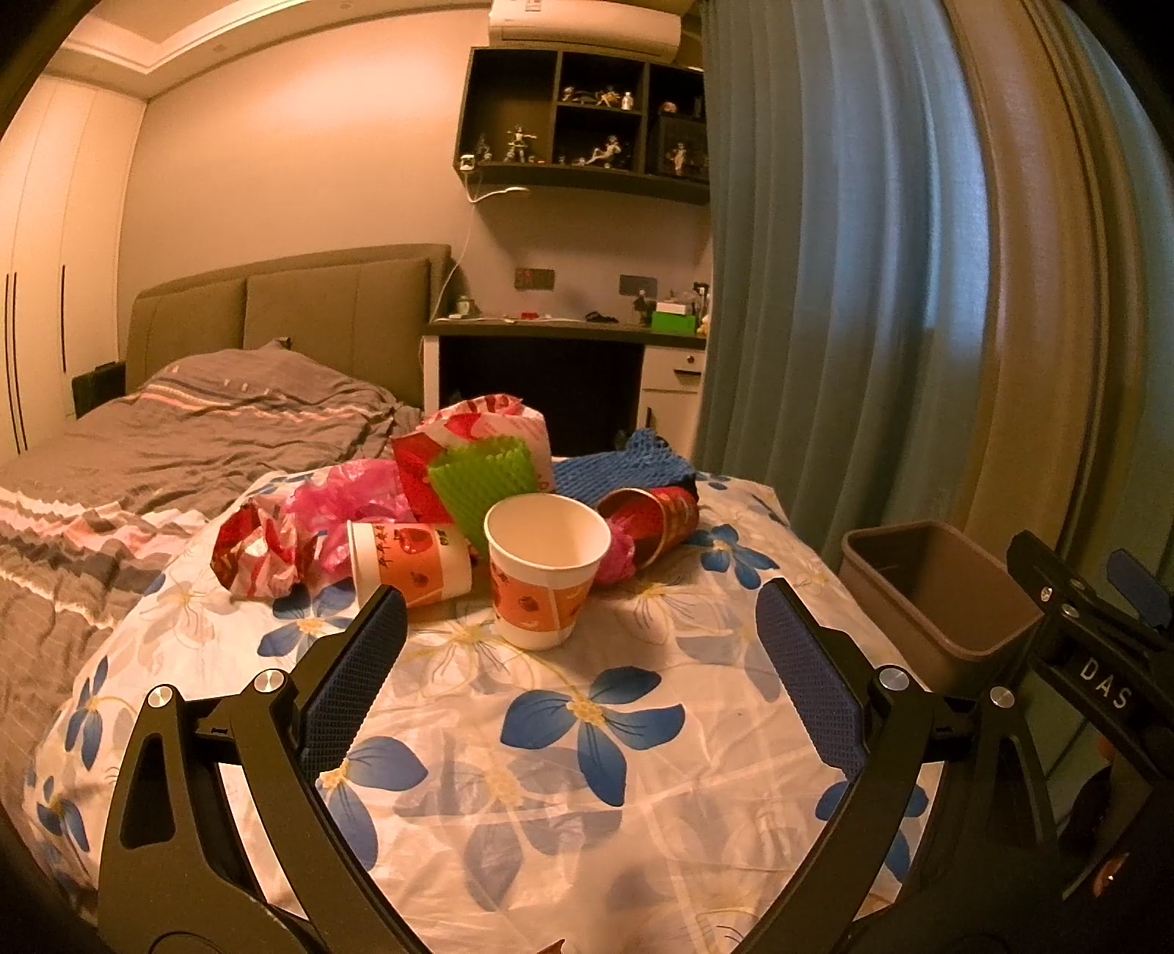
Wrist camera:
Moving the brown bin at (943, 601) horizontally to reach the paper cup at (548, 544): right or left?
Left.
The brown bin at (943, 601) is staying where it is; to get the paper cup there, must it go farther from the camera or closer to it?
Farther.
